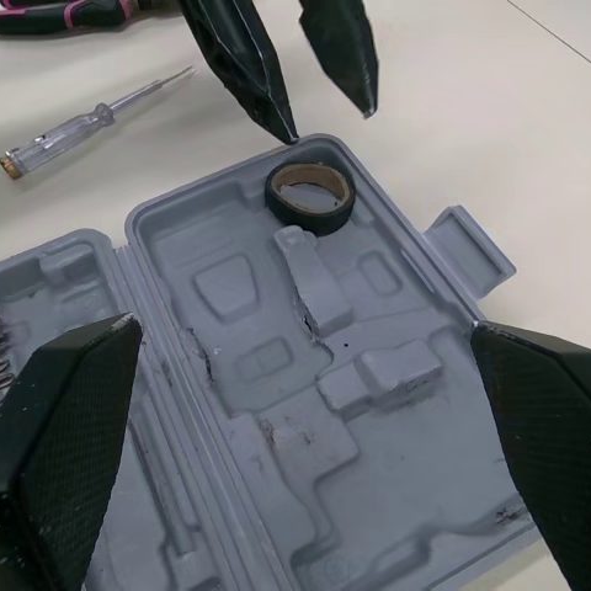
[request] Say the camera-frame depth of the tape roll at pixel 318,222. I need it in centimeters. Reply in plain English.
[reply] The distance from the camera to the tape roll at pixel 318,222 is 23.1 centimeters.
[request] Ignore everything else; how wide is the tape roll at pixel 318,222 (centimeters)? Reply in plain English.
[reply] Width-wise, the tape roll at pixel 318,222 comes in at 4.3 centimeters.
